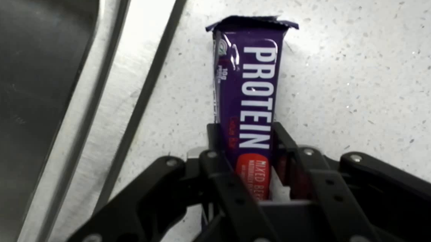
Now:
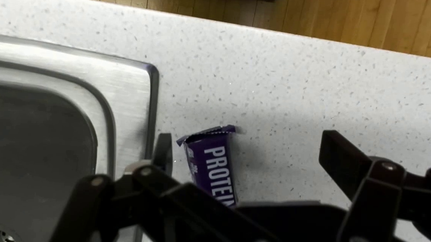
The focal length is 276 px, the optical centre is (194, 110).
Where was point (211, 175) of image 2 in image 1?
[245, 89]
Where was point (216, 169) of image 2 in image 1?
[255, 81]
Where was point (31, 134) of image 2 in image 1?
[30, 38]
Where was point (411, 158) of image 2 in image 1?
out of view
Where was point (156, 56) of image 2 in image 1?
out of view
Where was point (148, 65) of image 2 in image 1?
out of view
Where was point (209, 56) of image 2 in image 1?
out of view
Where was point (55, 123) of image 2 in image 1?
[61, 31]
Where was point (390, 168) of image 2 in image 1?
on the gripper
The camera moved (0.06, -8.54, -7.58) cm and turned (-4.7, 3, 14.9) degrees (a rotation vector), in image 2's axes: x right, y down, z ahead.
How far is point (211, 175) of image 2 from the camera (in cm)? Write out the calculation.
In image 1: (245, 89)
Lens distortion: small
Corrected for the turn = (245, 89) rotated by (4.7, -3, -14.9) degrees = (221, 56)
Shift in y = 56 - 175 = -119 px
Pixels from centre = 56 - 110 = -54 px
Depth = (focal length * move down - pixels from centre * move ahead) / shift = (276 * (-8.54) - (-54) * (-7.58)) / (-119) = (-2357.04 - 409.32) / (-119) = -2766.36 / (-119) = 23.2 cm
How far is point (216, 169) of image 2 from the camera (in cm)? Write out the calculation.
In image 1: (255, 81)
Lens distortion: small
Corrected for the turn = (255, 81) rotated by (4.7, -3, -14.9) degrees = (228, 45)
Shift in y = 45 - 169 = -124 px
Pixels from centre = 45 - 110 = -65 px
Depth = (focal length * move down - pixels from centre * move ahead) / shift = (276 * (-8.54) - (-65) * (-7.58)) / (-124) = (-2357.04 - 492.7) / (-124) = -2849.74 / (-124) = 23.0 cm
